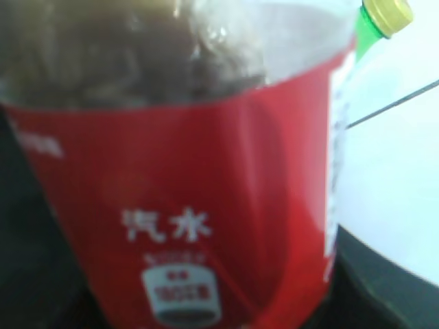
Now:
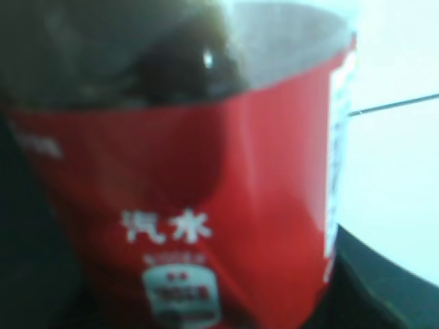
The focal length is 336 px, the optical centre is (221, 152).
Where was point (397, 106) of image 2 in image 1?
out of view
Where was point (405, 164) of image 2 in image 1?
out of view
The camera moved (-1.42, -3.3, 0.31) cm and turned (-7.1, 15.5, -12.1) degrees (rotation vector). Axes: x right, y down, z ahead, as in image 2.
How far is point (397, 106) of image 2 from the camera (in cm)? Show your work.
In image 1: out of view, so can't triangulate
Depth ≈ 31.9 cm
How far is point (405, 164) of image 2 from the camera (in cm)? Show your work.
In image 1: out of view, so can't triangulate
Depth ≈ 32.5 cm
